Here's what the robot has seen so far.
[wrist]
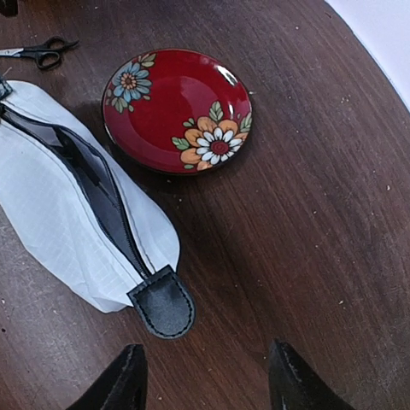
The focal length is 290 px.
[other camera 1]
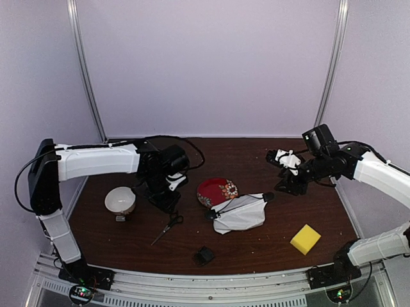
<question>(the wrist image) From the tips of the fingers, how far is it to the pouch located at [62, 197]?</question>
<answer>roughly 155 mm</answer>
